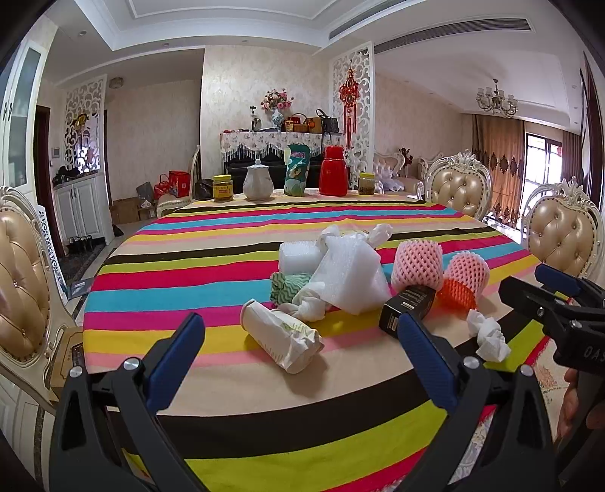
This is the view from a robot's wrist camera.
Question: In the actual world, the crumpled paper cup near (280, 337) is how far from the yellow-lidded jar near (222, 188)? Report lengths in mm.
Answer: Around 880 mm.

Question: Tell me how far into the scene the green patterned wrapper sits, measured from the camera. Report lengths in mm.
Answer: Around 328 mm.

Question: What length does the crumpled paper cup have? Report lengths in mm.
Answer: Around 94 mm.

